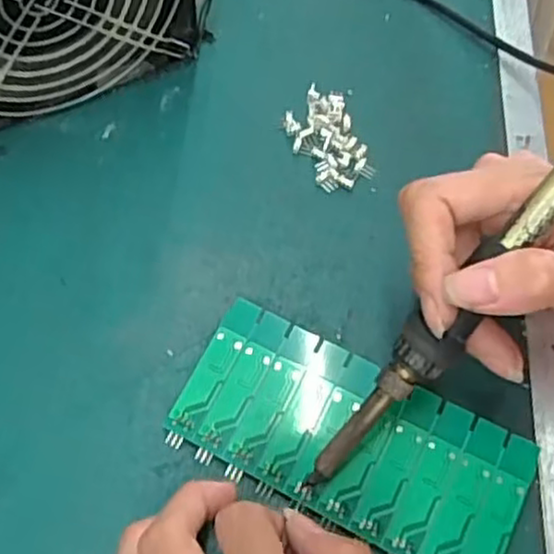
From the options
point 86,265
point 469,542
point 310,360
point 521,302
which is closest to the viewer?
point 521,302

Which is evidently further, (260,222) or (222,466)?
(260,222)

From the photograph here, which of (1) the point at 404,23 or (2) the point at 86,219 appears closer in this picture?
(2) the point at 86,219

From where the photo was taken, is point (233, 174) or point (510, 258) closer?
point (510, 258)

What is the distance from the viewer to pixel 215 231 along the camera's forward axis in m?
0.345

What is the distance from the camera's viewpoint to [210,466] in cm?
29.0

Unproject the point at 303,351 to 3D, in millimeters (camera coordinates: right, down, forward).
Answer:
(11, 31, 303)

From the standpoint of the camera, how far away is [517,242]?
0.238 metres

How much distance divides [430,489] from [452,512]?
0.038ft

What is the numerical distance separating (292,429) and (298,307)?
59 mm

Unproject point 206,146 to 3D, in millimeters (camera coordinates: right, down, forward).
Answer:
(-37, -68, 366)

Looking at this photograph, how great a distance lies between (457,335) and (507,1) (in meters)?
0.256

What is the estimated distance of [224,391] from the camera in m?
0.297

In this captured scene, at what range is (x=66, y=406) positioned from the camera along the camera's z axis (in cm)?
30.2

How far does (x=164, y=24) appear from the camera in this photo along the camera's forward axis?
13.97 inches

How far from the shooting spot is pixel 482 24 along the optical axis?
15.71 inches

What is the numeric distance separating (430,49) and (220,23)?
4.75 inches

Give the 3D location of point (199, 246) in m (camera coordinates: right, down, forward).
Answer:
(-0.037, -0.015, 0.341)

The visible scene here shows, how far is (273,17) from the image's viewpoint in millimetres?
410

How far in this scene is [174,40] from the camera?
366mm

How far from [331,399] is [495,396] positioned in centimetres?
6.7

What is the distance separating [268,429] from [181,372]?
0.046 metres

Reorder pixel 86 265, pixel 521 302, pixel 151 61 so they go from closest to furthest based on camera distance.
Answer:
pixel 521 302 < pixel 86 265 < pixel 151 61
